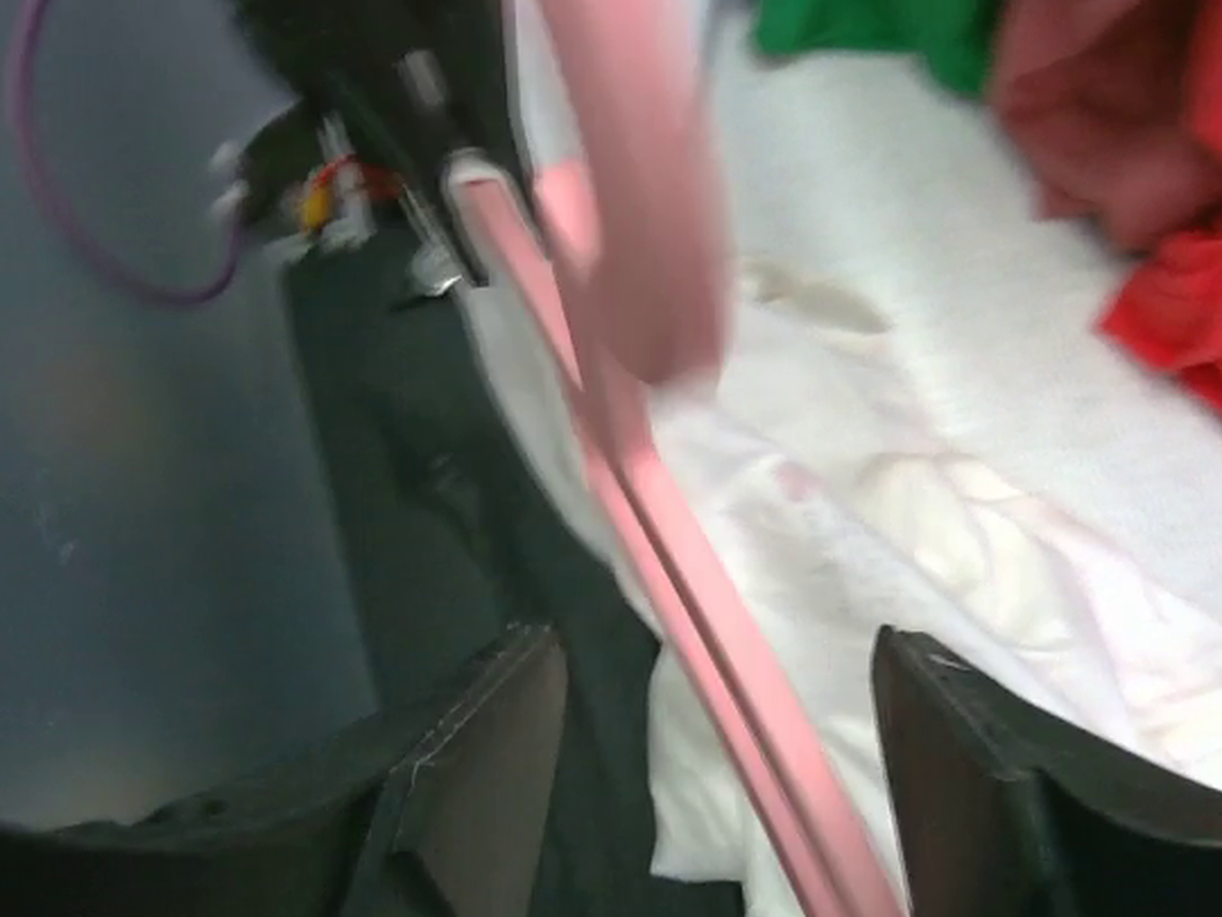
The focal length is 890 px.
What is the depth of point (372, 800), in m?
0.07
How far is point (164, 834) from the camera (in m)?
0.06
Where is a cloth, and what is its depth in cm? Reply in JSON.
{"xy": [942, 21], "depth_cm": 42.1}
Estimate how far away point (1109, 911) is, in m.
0.06
